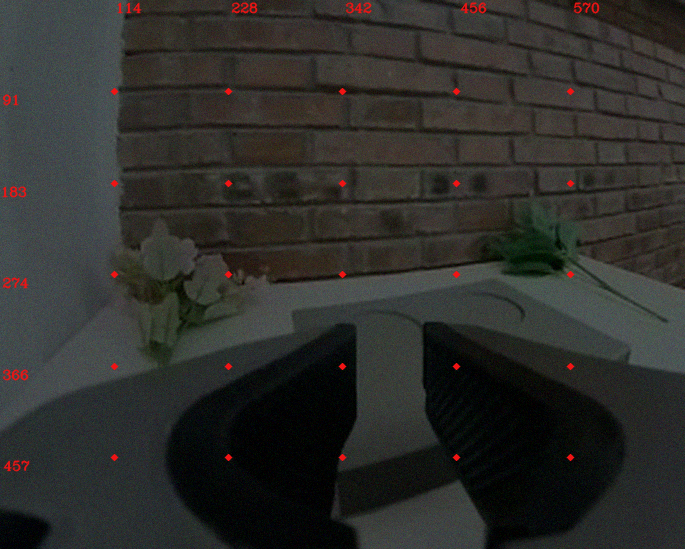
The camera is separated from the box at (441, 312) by 31.4 centimeters.
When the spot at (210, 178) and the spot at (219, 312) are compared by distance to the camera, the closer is the spot at (219, 312).
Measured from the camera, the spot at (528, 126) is 50.4 centimeters away.
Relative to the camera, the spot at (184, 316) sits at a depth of 36.1 centimeters.
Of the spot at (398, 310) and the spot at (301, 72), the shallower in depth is the spot at (398, 310).
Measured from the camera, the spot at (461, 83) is 45.9 centimeters away.
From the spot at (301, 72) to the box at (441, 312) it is 38.5 centimeters.
